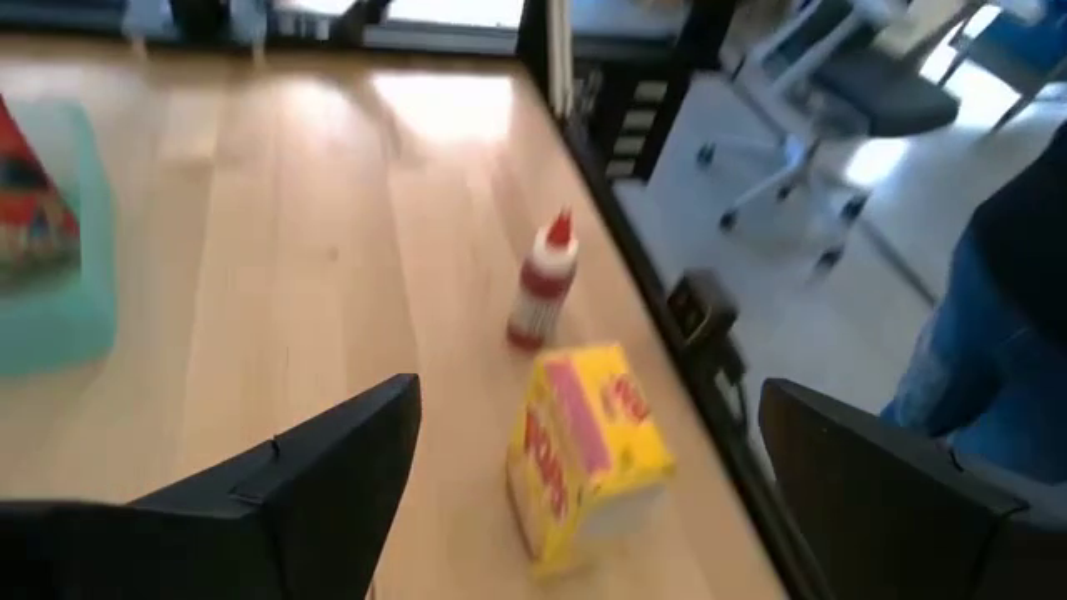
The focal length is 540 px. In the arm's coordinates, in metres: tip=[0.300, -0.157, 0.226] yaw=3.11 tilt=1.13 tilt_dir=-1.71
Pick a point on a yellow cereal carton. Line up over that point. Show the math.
Yellow cereal carton: pixel (591, 460)
Spot straight below the gripper: below the image
Gap right in the image ≈ 0.034 m
Gap up in the image ≈ 0.042 m
Image right, in the arm's axes = (cos(yaw), sin(yaw)) = (cos(3.11), sin(3.11)) = (-1.000, 0.032)
Image up, in the arm's axes = (-sin(yaw), cos(yaw)) = (-0.032, -1.000)
Move = gap right · image right + gap up · image up = 0.034 · (-1.000, 0.032) + 0.042 · (-0.032, -1.000) = (-0.035, -0.041) m
Goal = tip + move = (0.300, -0.157) + (-0.035, -0.041) = (0.265, -0.198) m
Length of the move = √((-0.035)² + (-0.041)²) = 0.054 m
Lined up before the move (within 0.02 m)? 0.054 ≥ 0.02, so no
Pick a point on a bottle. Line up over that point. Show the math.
Bottle: pixel (551, 264)
Spot straight below the gripper: below the image
Gap right in the image ≈ 0.026 m
Gap up in the image ≈ 0.187 m
Image right, in the arm's axes = (cos(yaw), sin(yaw)) = (cos(3.11), sin(3.11)) = (-1.000, 0.032)
Image up, in the arm's axes = (-sin(yaw), cos(yaw)) = (-0.032, -1.000)
Move = gap right · image right + gap up · image up = 0.026 · (-1.000, 0.032) + 0.187 · (-0.032, -1.000) = (-0.032, -0.186) m
Goal = tip + move = (0.300, -0.157) + (-0.032, -0.186) = (0.268, -0.343) m
Length of the move = √((-0.032)² + (-0.186)²) = 0.189 m
Lined up before the move (within 0.02 m)? 0.189 ≥ 0.02, so no
